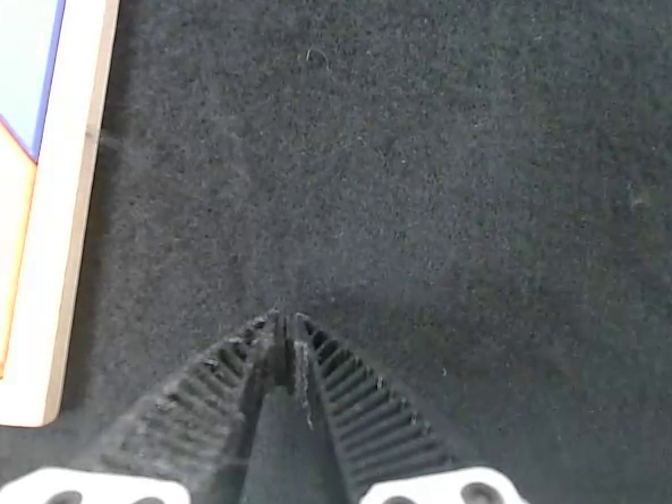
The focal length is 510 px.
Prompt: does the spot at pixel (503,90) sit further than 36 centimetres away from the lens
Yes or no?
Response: No.

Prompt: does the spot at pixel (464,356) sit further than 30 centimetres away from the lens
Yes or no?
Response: No.

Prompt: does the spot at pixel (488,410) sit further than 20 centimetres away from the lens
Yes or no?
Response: No.

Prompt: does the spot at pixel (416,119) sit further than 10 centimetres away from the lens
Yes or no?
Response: Yes.

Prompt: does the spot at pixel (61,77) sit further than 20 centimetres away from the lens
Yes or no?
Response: No.

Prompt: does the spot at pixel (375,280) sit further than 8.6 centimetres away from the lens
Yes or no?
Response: Yes.

